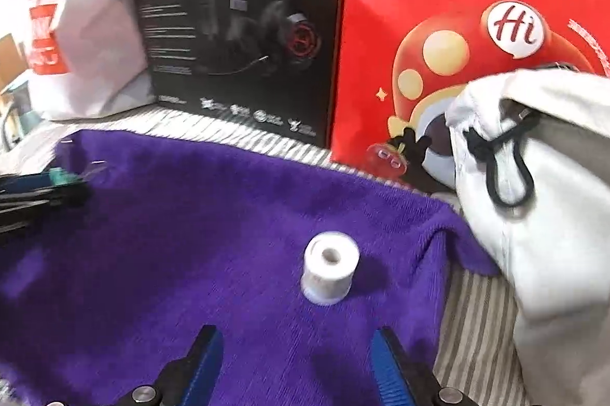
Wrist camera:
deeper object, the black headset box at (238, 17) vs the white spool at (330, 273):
black headset box
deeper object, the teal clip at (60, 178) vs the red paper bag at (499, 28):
teal clip
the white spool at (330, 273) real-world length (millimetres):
43
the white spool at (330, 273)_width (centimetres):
2.7
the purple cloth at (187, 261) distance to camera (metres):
0.203
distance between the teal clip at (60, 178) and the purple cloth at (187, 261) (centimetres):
13.8
